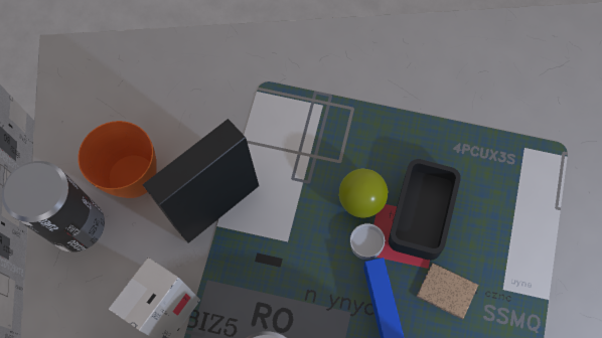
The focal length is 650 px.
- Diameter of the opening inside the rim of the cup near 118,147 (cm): 8.0 centimetres
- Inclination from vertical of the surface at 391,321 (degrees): 90 deg
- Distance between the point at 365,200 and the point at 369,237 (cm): 5.6 centimetres
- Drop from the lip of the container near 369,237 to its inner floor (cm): 1.4 centimetres
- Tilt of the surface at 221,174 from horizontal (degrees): 90 deg
